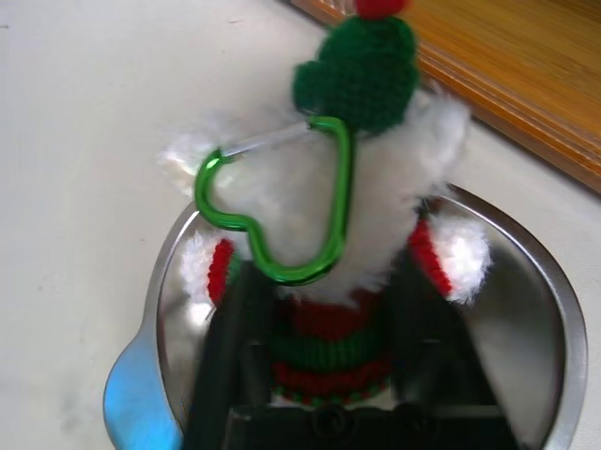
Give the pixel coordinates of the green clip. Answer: (282, 215)
